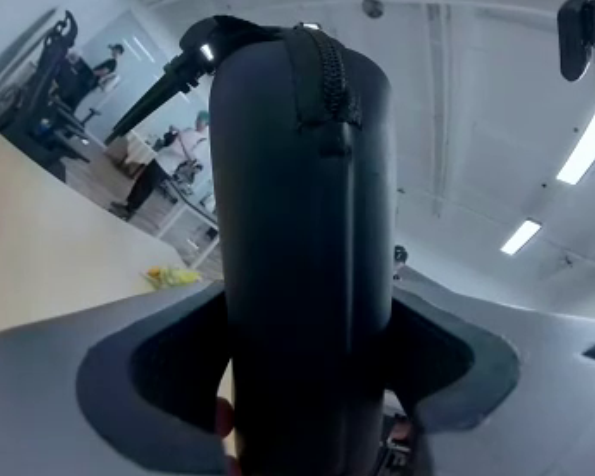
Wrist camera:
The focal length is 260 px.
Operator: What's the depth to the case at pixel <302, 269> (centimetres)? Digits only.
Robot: 7.7
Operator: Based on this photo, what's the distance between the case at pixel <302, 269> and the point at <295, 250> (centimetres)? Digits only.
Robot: 0.6
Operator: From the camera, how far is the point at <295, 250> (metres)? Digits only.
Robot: 0.076
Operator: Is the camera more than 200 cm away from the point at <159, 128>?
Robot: yes
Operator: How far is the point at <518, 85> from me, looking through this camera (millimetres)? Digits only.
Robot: 1745
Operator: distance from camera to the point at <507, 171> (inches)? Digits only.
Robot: 109.3
